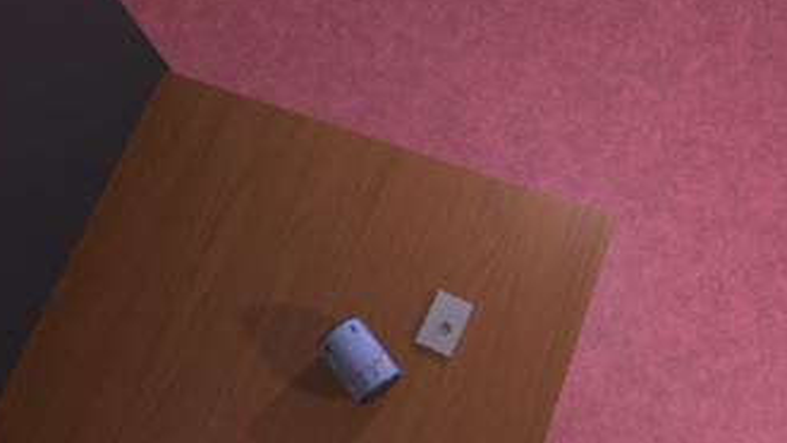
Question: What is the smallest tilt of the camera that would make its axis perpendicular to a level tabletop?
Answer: Approximately 21°.

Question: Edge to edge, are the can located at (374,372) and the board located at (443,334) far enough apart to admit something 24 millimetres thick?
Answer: Yes.

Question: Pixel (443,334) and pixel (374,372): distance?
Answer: Approximately 135 millimetres.

